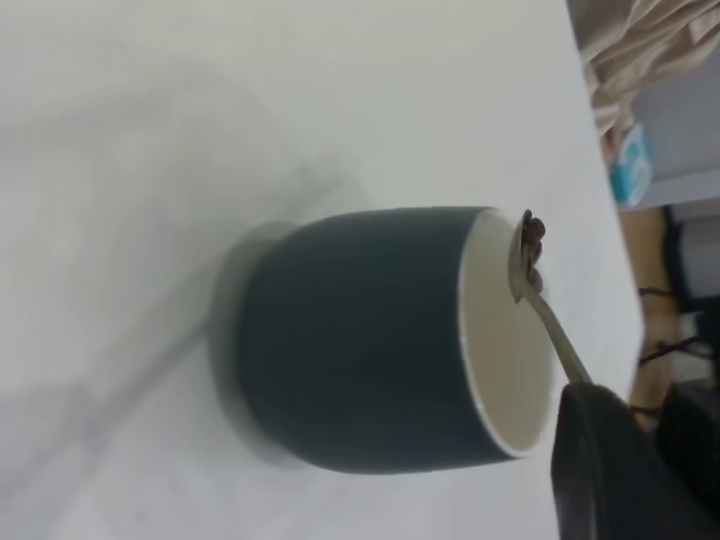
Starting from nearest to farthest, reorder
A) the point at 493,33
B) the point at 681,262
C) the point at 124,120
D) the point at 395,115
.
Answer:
the point at 124,120 < the point at 395,115 < the point at 493,33 < the point at 681,262

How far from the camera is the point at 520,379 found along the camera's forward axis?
0.753 feet

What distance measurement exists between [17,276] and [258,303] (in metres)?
0.08

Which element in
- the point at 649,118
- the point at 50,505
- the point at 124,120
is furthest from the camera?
the point at 649,118

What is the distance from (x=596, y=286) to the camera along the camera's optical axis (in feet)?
2.13

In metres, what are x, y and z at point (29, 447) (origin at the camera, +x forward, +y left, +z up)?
(0.178, 0.087, -0.043)

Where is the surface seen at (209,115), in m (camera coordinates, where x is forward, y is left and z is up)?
(0.247, 0.056, 0.058)

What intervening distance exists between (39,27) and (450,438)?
6.52 inches

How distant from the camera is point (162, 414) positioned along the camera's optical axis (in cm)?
21.4

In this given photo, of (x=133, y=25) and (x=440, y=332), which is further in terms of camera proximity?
(x=133, y=25)

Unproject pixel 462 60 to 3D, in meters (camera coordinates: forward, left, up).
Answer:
(0.445, -0.061, 0.140)

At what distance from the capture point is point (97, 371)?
0.646 ft

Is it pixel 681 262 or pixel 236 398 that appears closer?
pixel 236 398

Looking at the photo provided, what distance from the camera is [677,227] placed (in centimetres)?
312.7

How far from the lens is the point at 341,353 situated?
0.688 ft

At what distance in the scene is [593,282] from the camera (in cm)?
64.2

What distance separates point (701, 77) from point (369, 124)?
1187 millimetres

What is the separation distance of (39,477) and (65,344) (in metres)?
0.04

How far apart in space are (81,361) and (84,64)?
0.09 meters

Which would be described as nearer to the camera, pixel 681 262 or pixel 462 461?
pixel 462 461

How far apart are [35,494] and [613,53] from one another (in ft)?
3.23

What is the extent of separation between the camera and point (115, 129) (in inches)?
8.34

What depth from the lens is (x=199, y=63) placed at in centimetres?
24.6
